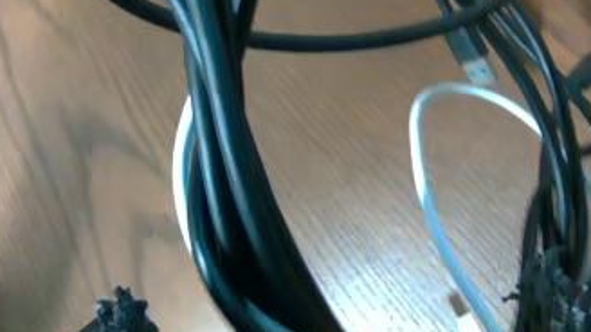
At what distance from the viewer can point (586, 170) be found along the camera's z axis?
0.806 ft

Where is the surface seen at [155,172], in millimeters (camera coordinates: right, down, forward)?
(-87, 3, 372)

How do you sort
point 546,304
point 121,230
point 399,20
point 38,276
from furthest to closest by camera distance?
point 38,276
point 121,230
point 399,20
point 546,304

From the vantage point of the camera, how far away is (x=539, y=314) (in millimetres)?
83

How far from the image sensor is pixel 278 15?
1.133ft

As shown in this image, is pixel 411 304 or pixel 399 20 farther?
pixel 399 20

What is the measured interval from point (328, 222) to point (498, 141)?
0.309 ft

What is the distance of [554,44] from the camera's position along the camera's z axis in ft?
0.86

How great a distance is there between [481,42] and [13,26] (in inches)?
15.22

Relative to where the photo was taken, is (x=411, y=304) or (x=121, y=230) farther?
(x=121, y=230)

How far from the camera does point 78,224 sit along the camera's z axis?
400 mm

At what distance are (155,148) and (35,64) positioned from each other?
6.19 inches

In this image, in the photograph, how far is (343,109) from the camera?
31.2 cm

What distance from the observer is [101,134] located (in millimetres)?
404

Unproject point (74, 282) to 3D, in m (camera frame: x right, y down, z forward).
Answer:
(-0.143, 0.075, 0.391)

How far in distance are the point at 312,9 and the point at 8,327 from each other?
0.983 ft

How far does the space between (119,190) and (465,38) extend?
0.24m

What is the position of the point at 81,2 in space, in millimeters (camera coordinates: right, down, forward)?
(-162, -125, 443)

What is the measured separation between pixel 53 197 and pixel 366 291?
245 millimetres

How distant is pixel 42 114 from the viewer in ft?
1.45

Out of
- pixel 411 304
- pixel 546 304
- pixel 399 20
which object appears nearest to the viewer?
pixel 546 304

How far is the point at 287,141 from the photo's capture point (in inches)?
12.85
